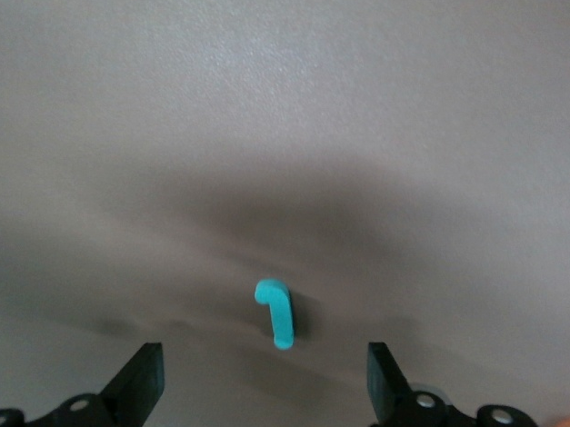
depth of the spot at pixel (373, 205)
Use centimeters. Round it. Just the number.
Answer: 16
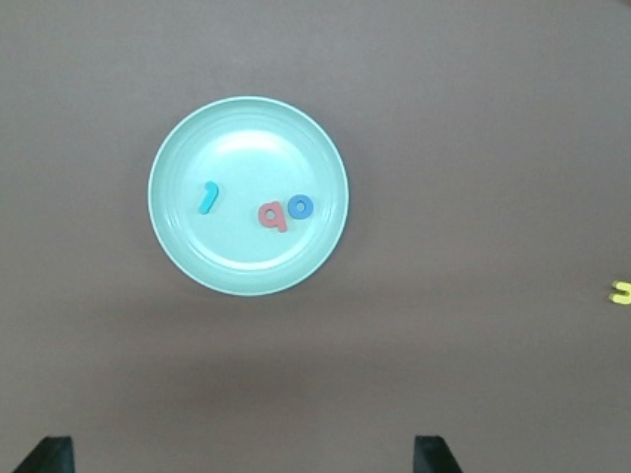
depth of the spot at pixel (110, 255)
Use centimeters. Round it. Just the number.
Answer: 59
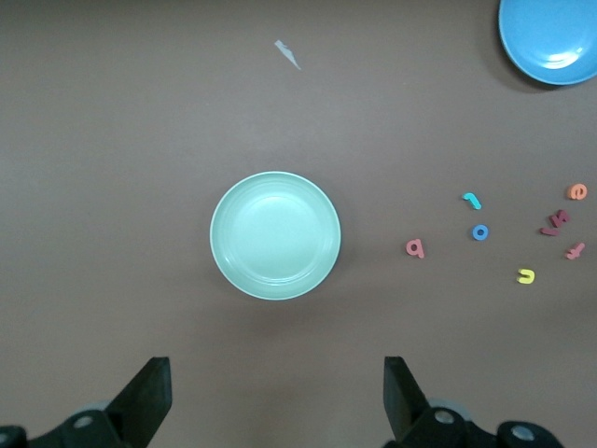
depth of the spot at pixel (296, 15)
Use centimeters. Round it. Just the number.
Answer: 54
